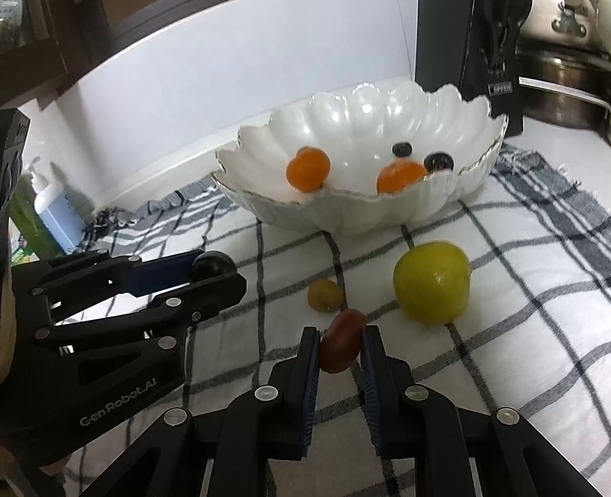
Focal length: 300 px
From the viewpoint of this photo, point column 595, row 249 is 6.1 inches away.
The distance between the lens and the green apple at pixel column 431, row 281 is 5.8 inches.
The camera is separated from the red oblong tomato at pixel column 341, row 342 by 4.6 inches.
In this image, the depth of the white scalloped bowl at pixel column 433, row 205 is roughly 7.7 inches.
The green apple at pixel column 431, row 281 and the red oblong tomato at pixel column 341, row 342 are 2.5 inches apart.
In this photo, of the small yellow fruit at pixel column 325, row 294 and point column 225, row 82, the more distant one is point column 225, row 82.
